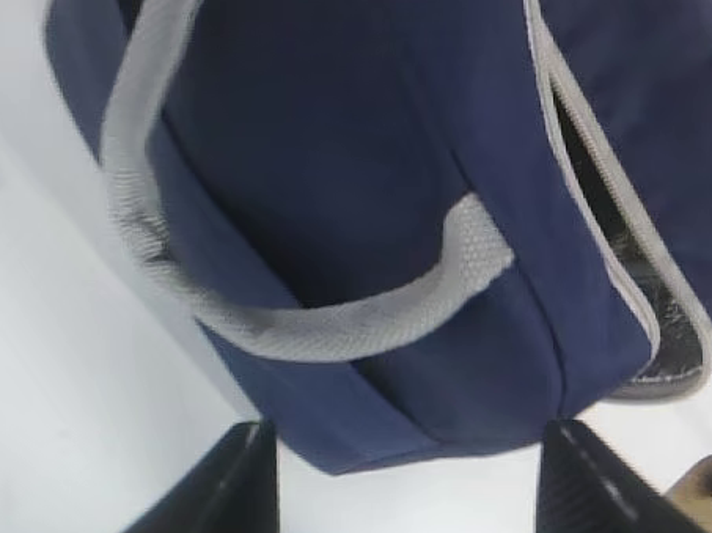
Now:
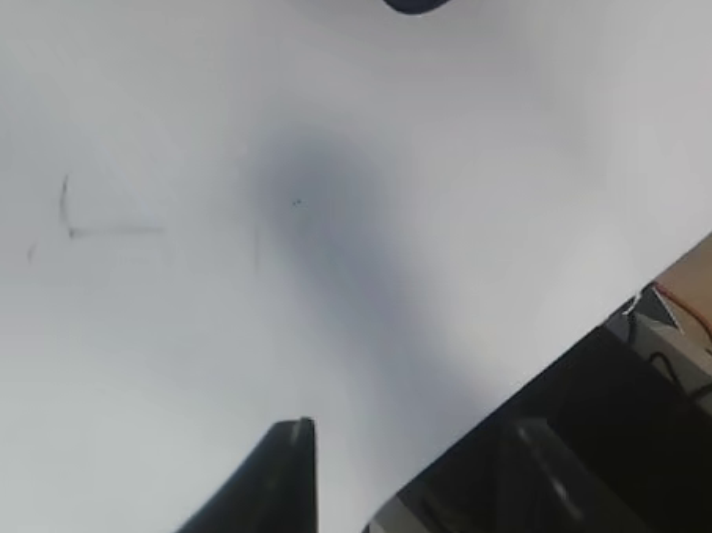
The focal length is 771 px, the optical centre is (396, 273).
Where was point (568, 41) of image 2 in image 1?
hidden
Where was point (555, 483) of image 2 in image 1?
on the gripper
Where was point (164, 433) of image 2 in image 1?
out of view
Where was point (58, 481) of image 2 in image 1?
out of view
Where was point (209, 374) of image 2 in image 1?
out of view
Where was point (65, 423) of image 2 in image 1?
out of view
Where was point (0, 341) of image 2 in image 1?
out of view
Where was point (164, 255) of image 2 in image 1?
out of view
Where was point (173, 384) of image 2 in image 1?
out of view
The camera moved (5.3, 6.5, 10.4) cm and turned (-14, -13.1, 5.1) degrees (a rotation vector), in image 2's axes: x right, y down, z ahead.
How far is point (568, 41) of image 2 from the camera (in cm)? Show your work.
Same point in image 1: hidden, so can't triangulate
Depth by eye ≈ 30.0 cm
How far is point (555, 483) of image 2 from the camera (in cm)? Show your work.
Same point in image 1: it moves with the camera, so can't triangulate
Depth by eye ≈ 9.5 cm
